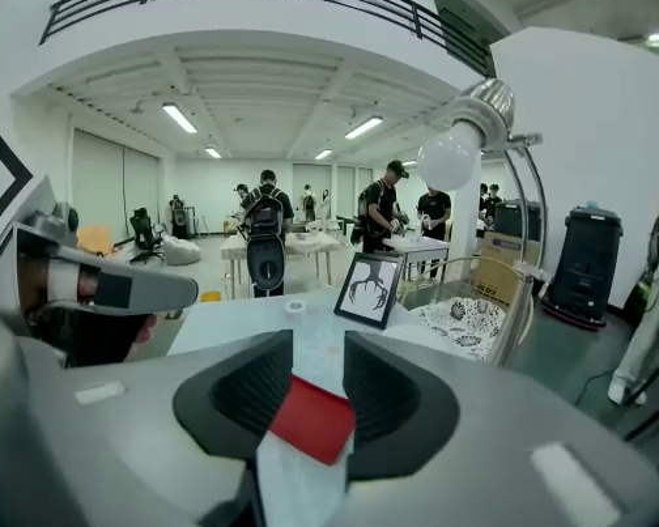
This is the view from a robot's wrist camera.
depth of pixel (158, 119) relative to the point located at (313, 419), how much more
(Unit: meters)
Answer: 2.0 metres.
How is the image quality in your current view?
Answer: The room is evenly lit, but the wide-angle view is distorted and the details look a little soft.
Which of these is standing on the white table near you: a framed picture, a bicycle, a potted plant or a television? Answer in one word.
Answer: Picture
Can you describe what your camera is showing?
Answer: My gripper's dark jaws are around a flat red object above a white table, with a framed picture and a lamp nearby and several people working at tables in a large white room.
